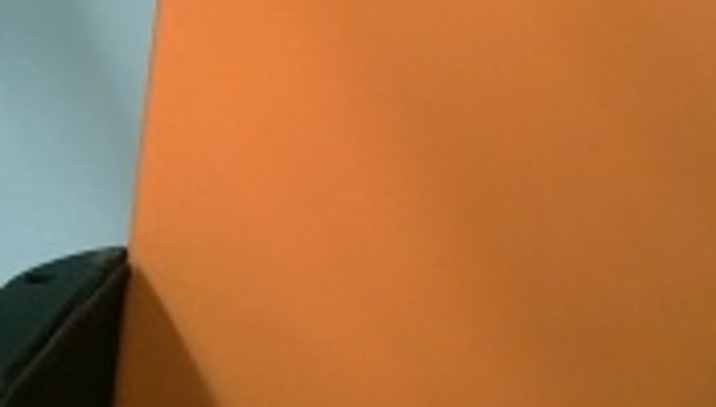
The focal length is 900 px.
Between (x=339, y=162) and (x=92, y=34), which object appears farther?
(x=92, y=34)

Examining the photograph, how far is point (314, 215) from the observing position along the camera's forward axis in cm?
8.4

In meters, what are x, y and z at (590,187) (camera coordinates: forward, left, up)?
(0.083, -0.022, 0.002)

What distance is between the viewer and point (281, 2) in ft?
0.291

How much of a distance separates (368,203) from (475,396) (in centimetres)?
2.0

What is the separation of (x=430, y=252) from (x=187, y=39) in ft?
0.104

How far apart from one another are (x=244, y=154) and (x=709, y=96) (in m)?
0.045

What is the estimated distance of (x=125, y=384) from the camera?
81 mm

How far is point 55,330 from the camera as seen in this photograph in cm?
7.1

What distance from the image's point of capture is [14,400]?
63 millimetres

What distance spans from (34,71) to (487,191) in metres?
0.131

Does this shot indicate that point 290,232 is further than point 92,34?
No

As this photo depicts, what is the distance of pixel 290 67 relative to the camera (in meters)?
0.087

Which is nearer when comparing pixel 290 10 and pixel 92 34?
pixel 290 10

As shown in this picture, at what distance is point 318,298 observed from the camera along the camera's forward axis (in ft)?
0.269

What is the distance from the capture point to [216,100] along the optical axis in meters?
0.087

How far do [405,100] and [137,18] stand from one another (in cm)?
11.8

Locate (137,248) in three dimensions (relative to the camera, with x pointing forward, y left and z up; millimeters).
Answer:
(84, 21, -4)

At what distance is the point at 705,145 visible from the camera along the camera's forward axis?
8.4cm

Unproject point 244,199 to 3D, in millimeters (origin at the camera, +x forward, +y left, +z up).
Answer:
(85, 11, 0)
